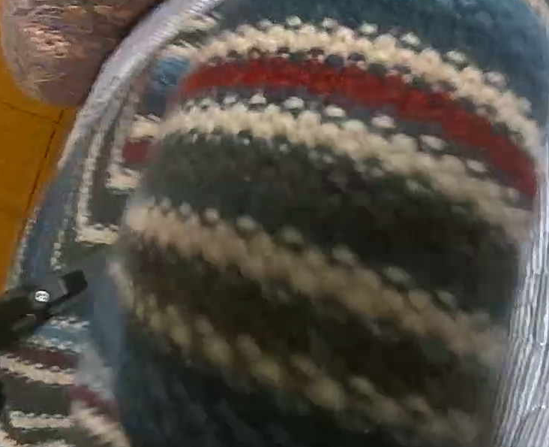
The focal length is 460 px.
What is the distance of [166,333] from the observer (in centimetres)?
8.5

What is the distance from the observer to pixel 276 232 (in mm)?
77

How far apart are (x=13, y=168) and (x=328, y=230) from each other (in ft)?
5.907

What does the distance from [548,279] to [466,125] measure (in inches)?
1.93

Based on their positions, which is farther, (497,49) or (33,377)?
(33,377)

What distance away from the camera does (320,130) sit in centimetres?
8.0

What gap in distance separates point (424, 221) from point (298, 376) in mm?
33

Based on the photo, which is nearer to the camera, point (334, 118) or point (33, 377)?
point (334, 118)

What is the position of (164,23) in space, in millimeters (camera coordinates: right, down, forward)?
(-112, -212, 441)

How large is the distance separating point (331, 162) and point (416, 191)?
0.015 meters

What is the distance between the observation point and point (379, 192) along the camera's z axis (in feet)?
0.245

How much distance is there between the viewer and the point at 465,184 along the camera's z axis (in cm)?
7.6

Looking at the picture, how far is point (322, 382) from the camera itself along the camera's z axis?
0.231 feet

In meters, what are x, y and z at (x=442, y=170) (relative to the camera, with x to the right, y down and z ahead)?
(0.029, -0.010, 0.076)

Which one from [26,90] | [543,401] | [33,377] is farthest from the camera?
[26,90]

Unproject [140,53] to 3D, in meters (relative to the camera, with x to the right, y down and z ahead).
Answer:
(-0.146, -0.192, 0.474)

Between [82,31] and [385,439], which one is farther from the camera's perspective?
[82,31]

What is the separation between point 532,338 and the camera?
3.82 inches

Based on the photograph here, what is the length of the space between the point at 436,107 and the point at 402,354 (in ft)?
0.146

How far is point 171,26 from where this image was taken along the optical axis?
0.422m

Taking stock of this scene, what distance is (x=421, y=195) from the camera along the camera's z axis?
0.075 metres

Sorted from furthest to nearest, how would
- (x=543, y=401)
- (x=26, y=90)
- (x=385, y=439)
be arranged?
(x=26, y=90)
(x=543, y=401)
(x=385, y=439)
